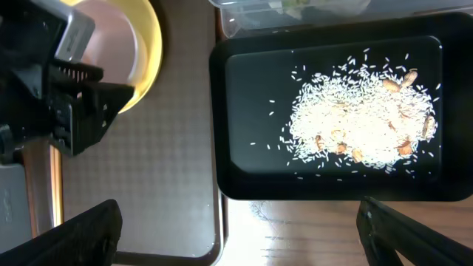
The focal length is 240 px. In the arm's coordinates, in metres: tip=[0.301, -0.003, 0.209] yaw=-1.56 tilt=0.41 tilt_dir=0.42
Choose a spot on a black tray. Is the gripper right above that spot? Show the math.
Black tray: at (253, 62)
Spot straight below the gripper: (264, 150)
Gap right in the picture ≈ -0.014 m
Gap up in the picture ≈ 0.111 m
Picture right, in the arm's axes = (cos(yaw), sin(yaw)) = (cos(-1.56), sin(-1.56)) = (0.011, -1.000)
Picture up, in the arm's axes = (-sin(yaw), cos(yaw)) = (1.000, 0.011)
Move = gap right × picture right + gap up × picture up = -0.014 × (0.011, -1.000) + 0.111 × (1.000, 0.011) = (0.111, 0.015) m
New position = tip + move = (0.301, -0.003) + (0.111, 0.015) = (0.412, 0.012) m
Distance to move = √(0.111² + 0.015²) = 0.112 m
Lined up (within 0.02 m)? 0.112 ≥ 0.02, so no
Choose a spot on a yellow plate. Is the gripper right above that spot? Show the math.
Yellow plate: at (142, 18)
Spot straight below the gripper: (264, 150)
Gap right in the picture ≈ -0.159 m
Gap up in the picture ≈ 0.171 m
Picture right, in the arm's axes = (cos(yaw), sin(yaw)) = (cos(-1.56), sin(-1.56)) = (0.011, -1.000)
Picture up, in the arm's axes = (-sin(yaw), cos(yaw)) = (1.000, 0.011)
Move = gap right × picture right + gap up × picture up = -0.159 × (0.011, -1.000) + 0.171 × (1.000, 0.011) = (0.169, 0.161) m
New position = tip + move = (0.301, -0.003) + (0.169, 0.161) = (0.470, 0.158) m
Distance to move = √(0.169² + 0.161²) = 0.233 m
Lined up (within 0.02 m)? 0.233 ≥ 0.02, so no
